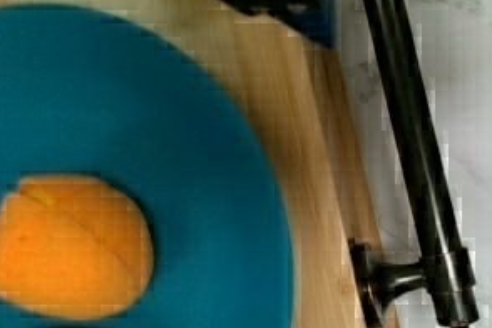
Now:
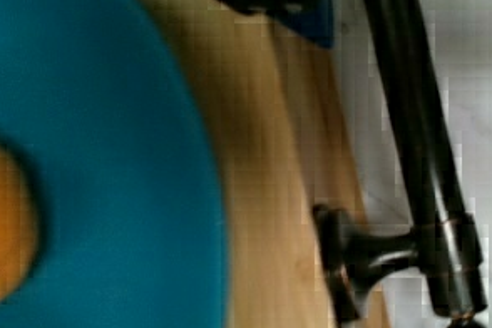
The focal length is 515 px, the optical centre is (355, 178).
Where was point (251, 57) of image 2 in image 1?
[308, 135]
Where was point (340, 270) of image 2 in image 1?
[367, 288]
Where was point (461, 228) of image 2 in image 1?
[458, 257]
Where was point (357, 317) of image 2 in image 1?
[380, 325]
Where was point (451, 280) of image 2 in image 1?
[450, 297]
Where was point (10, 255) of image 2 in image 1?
[146, 272]
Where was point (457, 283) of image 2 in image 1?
[456, 300]
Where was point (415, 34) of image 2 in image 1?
[423, 113]
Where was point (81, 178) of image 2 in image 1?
[186, 218]
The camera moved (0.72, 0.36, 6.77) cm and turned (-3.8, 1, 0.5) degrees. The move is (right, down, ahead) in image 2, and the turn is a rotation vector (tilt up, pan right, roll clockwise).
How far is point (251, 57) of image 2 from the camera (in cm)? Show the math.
Match in image 1: (308, 135)
Lens distortion: small
With the camera's turn undone = (308, 135) rotated by (3.8, -1, -0.5) degrees = (298, 101)
Shift in x = 298 - 251 = 47 px
Pixels from centre = 298 - 355 = -57 px
Depth = (focal length * move right - pixels from centre * move ahead) / shift = (515 * 0.72 - (-57) * 6.77) / 47 = (370.8 - (-385.89)) / 47 = 756.69 / 47 = 16.1 cm
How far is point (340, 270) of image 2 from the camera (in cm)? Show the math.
Match in image 1: (367, 288)
Lens distortion: small
With the camera's turn undone = (367, 288) rotated by (3.8, -1, -0.5) degrees = (359, 253)
Shift in x = 359 - 340 = 19 px
Pixels from centre = 359 - 355 = 4 px
Depth = (focal length * move right - pixels from centre * move ahead) / shift = (515 * 0.72 - 4 * 6.77) / 19 = (370.8 - 27.08) / 19 = 343.72 / 19 = 18.1 cm
